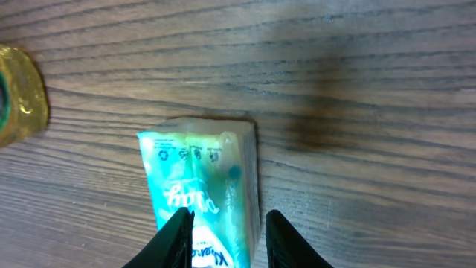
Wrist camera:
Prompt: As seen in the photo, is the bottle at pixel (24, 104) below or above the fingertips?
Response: The bottle at pixel (24, 104) appears above the fingertips in the photo.

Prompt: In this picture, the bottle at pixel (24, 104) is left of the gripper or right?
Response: The answer is left.

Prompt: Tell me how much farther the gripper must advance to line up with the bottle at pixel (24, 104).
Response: 6 cm along the approach axis.

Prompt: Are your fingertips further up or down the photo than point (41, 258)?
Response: The fingertips are further up in the photo.

